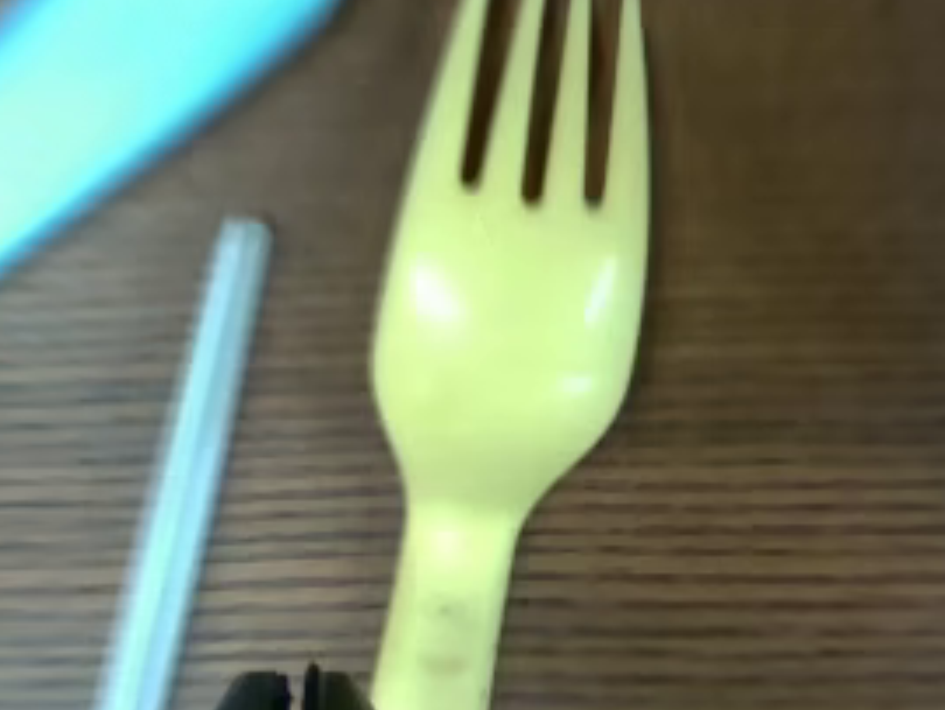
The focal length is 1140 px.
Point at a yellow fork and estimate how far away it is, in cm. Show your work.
Position in the image: (519, 274)
Edges: (375, 382), (604, 432)
Size in pixels = √((604 - 375)² + (432 - 382)²) = 234 px
Real size ≈ 2.4 cm
Depth = focal length × real size / size in pixels = 1140 × 2.4 / 234 = 11.7 cm
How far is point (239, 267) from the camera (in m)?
0.12
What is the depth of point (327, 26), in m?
0.12
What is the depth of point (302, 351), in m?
0.13
